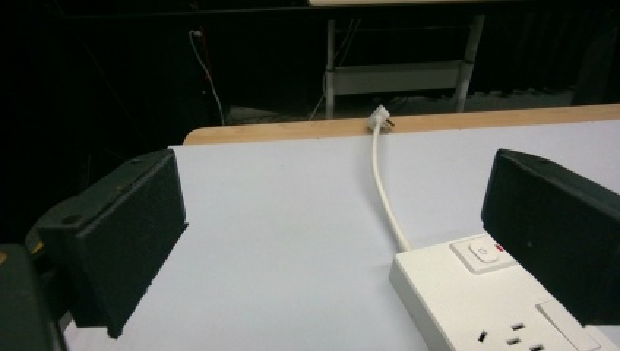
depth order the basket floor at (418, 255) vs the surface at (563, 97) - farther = no basket floor in view
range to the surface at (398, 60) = 2.0 meters
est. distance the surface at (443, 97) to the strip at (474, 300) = 2.1 meters
